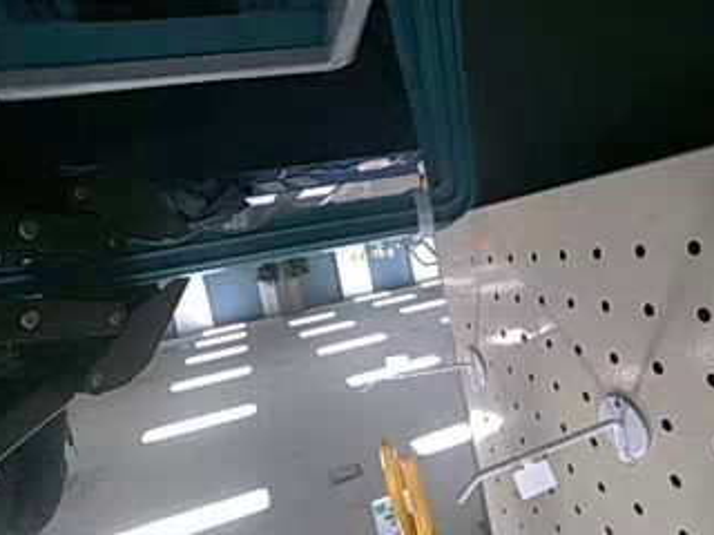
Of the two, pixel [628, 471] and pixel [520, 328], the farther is pixel [520, 328].
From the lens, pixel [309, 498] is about 327 centimetres away.
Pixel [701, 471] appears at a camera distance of 21 centimetres.
